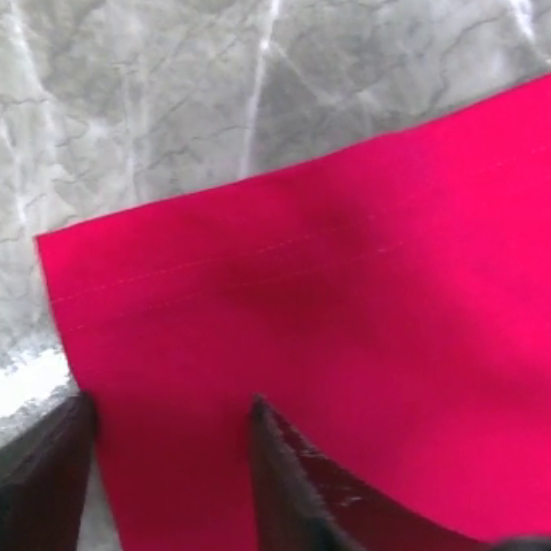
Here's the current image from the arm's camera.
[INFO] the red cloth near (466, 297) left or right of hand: Right.
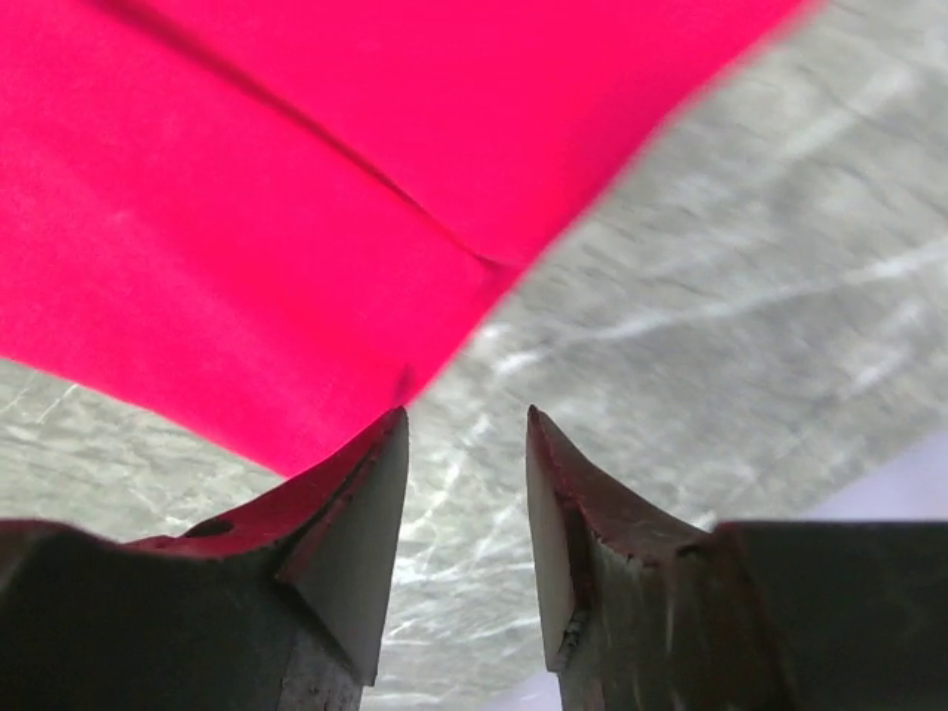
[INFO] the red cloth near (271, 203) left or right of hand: Left.
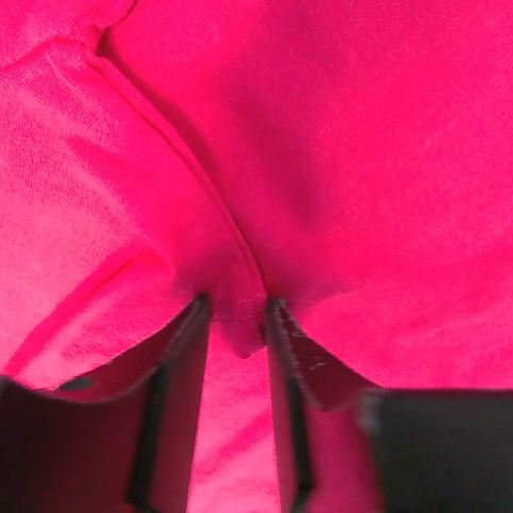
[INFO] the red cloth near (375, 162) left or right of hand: Right.
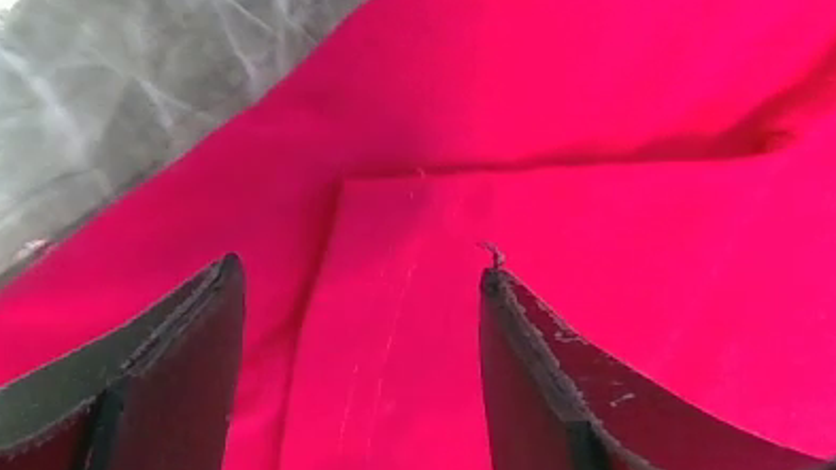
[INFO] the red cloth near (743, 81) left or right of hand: Right.
